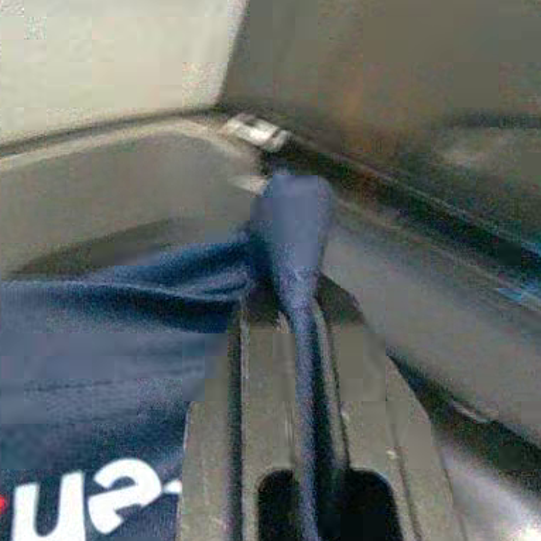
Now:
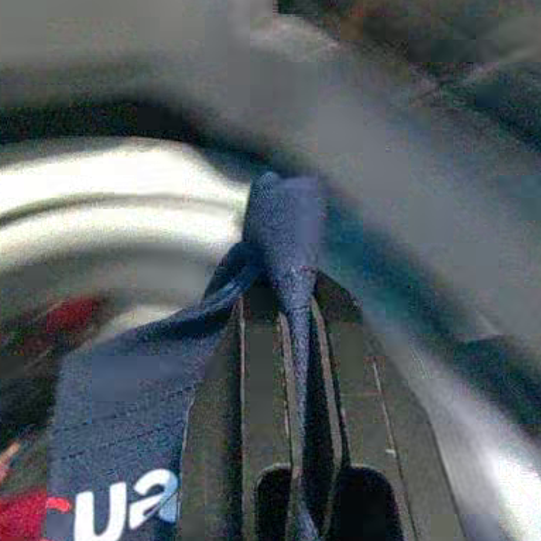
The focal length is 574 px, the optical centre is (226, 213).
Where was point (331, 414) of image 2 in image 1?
on the gripper
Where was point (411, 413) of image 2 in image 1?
on the gripper
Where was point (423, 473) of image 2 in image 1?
on the gripper
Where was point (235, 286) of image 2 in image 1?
on the gripper
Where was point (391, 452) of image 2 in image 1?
on the gripper
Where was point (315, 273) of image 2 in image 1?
on the gripper
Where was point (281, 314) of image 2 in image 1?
on the gripper
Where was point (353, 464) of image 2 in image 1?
on the gripper
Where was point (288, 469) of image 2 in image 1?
on the gripper
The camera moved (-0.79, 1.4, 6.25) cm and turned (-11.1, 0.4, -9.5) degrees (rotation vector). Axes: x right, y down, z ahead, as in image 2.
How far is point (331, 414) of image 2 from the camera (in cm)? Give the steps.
Match in image 1: it moves with the camera, so can't triangulate
Estimated depth ≈ 7.3 cm
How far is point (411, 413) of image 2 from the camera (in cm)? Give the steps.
Match in image 1: it moves with the camera, so can't triangulate
Estimated depth ≈ 7.4 cm
